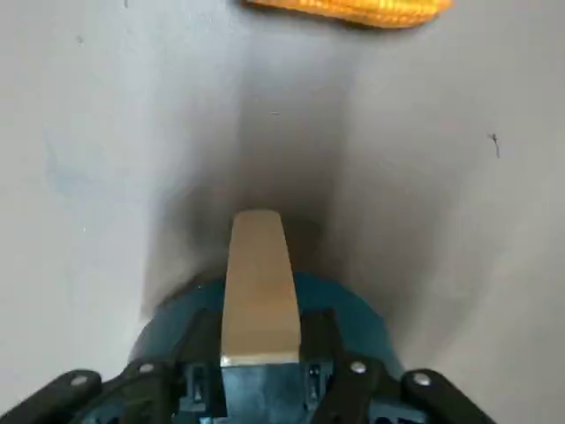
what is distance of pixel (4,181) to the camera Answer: 224 mm
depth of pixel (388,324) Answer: 316 mm
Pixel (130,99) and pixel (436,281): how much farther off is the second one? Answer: 88 mm
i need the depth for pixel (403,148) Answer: 247 mm
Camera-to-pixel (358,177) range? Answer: 252 mm
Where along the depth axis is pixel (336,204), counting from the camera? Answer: 259 mm
